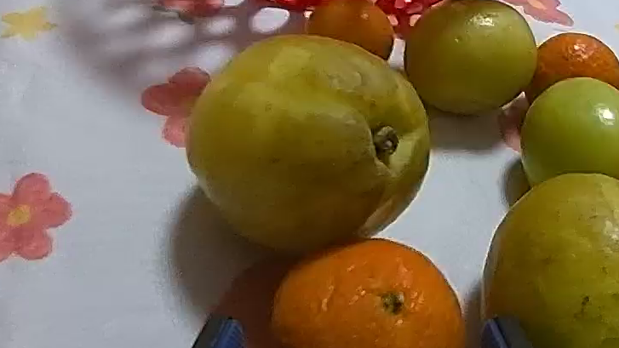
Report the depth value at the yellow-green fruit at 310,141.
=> 11.2 cm
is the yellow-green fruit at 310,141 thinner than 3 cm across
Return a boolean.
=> false
